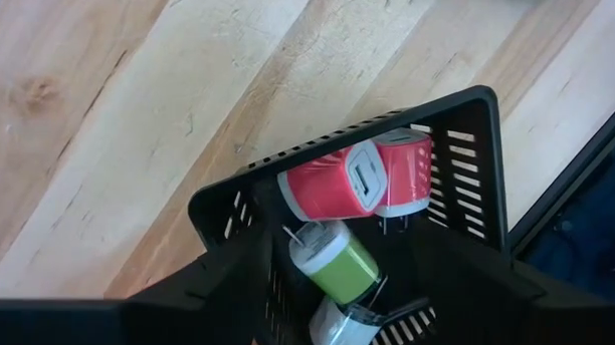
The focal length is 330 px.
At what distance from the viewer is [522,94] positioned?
0.18 m

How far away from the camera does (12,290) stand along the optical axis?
15.5 cm

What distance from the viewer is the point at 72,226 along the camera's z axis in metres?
0.15

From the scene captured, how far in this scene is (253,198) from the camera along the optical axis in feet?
0.52

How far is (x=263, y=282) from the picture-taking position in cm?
9.3

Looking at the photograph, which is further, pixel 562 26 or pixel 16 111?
pixel 562 26

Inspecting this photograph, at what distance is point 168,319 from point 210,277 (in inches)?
0.81

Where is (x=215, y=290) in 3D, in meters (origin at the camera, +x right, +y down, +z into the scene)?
(-0.017, 0.022, 0.061)

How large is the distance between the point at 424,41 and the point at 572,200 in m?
0.16

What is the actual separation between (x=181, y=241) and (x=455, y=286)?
13.2cm

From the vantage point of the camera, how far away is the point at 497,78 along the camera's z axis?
0.570ft

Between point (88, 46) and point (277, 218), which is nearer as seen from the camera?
point (88, 46)

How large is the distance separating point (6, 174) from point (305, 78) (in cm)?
13.4

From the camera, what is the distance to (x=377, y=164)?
13.3 cm

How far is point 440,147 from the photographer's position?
147 millimetres

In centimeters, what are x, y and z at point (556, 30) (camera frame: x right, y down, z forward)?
(13.5, -7.7, 17.2)

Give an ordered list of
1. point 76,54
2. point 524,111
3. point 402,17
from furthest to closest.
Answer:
point 524,111, point 402,17, point 76,54
